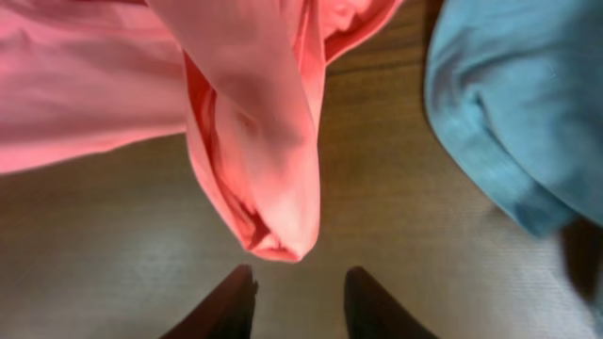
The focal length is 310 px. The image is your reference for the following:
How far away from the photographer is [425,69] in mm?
162

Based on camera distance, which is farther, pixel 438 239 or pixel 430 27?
pixel 438 239

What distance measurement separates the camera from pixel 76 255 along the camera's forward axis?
28.9cm

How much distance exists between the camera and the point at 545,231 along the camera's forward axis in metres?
0.161

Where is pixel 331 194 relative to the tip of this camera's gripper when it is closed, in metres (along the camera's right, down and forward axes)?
(0.021, -0.018, 0.101)

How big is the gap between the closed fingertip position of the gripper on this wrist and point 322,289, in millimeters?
131

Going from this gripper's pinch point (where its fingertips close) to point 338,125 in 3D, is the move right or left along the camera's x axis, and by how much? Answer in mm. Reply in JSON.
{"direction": "right", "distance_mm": 24}

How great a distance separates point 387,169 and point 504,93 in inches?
2.72

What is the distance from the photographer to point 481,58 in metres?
0.149

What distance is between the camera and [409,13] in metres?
0.158

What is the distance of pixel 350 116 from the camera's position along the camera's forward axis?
0.180m

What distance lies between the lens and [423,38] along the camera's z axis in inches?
6.26

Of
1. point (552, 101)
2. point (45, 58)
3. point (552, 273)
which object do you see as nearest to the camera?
point (552, 101)

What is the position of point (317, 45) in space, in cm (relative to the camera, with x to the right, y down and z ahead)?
(1.0, -6.7, 16.6)

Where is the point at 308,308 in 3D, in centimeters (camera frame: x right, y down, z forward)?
(0.7, 10.2, 22.2)

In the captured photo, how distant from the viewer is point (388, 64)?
167 mm

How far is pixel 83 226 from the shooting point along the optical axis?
27.6 cm

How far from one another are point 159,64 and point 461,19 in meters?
0.186

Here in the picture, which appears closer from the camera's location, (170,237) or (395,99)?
(395,99)

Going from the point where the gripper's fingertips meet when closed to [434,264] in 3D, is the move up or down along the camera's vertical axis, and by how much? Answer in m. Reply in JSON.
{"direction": "down", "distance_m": 0.023}

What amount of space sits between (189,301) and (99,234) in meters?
0.103

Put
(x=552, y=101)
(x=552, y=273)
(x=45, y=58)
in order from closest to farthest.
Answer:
(x=552, y=101) → (x=552, y=273) → (x=45, y=58)

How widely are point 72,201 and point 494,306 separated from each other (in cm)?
33.8

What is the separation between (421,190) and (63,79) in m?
0.274

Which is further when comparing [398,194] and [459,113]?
[398,194]

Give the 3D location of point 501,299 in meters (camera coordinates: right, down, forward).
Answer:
(0.120, 0.077, 0.178)

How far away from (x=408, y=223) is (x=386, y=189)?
0.025 meters
